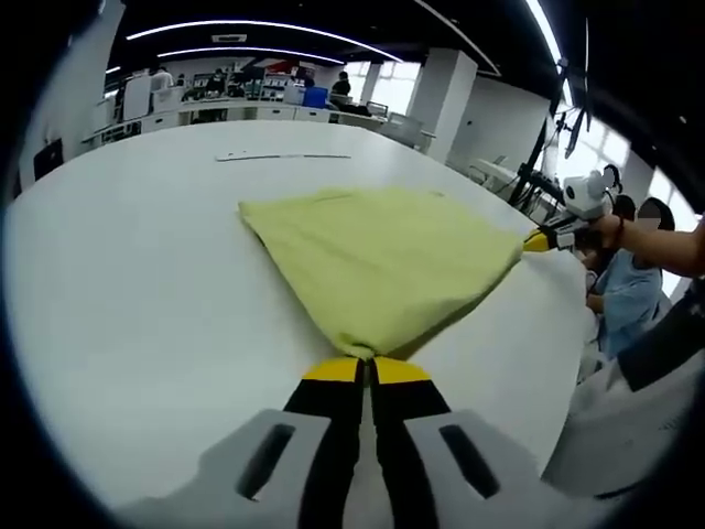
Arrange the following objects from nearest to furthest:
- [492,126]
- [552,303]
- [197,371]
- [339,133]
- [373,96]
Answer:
[197,371] < [552,303] < [339,133] < [492,126] < [373,96]

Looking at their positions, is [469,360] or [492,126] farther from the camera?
[492,126]

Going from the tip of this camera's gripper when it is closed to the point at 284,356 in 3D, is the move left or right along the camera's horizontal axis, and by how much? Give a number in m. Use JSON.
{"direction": "left", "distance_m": 0.044}

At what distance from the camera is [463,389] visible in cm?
13.0

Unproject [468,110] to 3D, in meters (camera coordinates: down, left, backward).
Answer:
(-3.454, -2.472, -4.242)

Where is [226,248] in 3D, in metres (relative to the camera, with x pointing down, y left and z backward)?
(-0.009, 0.121, -0.181)

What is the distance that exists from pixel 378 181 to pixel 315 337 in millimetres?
332

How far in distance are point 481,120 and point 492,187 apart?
10.892 feet

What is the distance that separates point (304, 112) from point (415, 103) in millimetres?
3158

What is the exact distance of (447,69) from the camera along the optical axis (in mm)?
3196

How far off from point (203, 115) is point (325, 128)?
4.48m

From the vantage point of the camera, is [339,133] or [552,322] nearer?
[552,322]

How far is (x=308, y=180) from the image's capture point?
33.8 cm

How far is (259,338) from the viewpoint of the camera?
0.13 m

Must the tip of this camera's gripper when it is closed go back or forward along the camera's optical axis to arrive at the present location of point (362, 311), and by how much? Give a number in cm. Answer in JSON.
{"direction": "forward", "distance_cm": 2.3}

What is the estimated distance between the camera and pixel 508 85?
3.30m

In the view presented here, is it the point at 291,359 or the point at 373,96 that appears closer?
the point at 291,359

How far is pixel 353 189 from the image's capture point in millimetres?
339

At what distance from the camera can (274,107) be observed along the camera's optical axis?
180.2cm

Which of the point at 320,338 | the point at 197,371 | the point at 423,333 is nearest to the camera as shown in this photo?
the point at 197,371

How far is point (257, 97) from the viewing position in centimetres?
429.1

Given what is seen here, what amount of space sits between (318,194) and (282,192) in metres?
0.05

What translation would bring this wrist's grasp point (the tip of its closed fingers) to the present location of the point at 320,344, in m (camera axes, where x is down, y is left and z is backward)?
(0.003, 0.024, -0.013)

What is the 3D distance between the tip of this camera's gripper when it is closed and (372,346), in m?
0.009

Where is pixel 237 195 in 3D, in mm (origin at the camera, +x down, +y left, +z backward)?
(-79, 158, -255)

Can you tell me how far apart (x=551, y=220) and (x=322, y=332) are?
423mm

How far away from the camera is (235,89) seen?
390.2 centimetres
